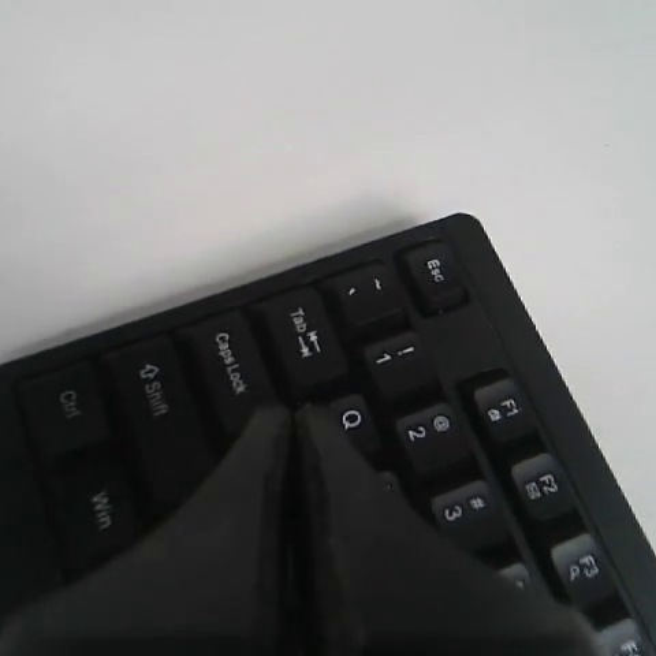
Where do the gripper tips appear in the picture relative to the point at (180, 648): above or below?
Above
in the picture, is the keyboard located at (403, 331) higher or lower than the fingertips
Higher
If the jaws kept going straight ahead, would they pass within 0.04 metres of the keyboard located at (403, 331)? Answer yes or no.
Yes
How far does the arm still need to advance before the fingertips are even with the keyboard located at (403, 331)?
54 millimetres
